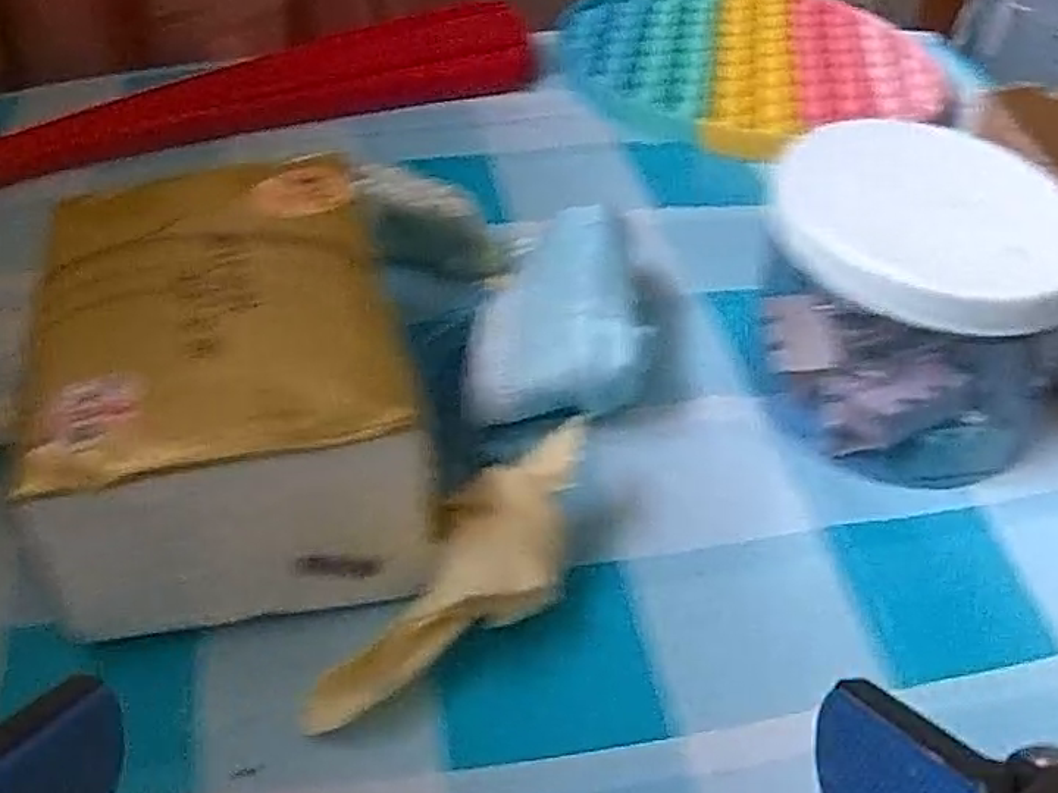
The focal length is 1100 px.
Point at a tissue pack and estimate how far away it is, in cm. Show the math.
Pixel: (225, 447)
Opposite edges: (19, 423), (412, 368)
Size in pixels = sqrt((412 - 19)^2 + (423 - 368)^2) = 397 px
Real size: about 9.3 cm
Depth = focal length * real size / size in pixels = 1100 * 9.3 / 397 = 25.8 cm
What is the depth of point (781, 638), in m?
0.267
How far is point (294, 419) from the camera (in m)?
0.241
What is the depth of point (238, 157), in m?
0.456
